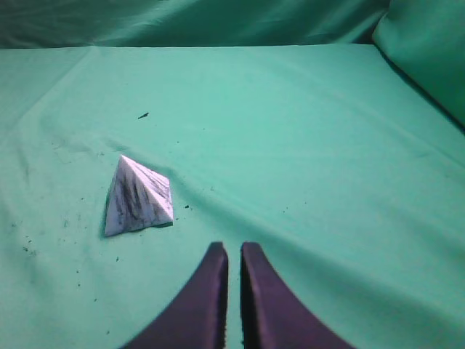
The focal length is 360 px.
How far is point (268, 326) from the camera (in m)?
0.071
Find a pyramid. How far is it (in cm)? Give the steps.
Location: (139, 200)
Endpoints: (109, 195), (171, 201)
Size in pixels = sqrt((171 - 109)**2 + (201 - 195)**2) = 62 px
Actual size ~ 5.5 cm
Distance = focal length * actual size / size in pixels = 360 * 5.5 / 62 = 31.9 cm
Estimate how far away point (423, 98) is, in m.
0.499
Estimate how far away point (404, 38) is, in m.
0.581
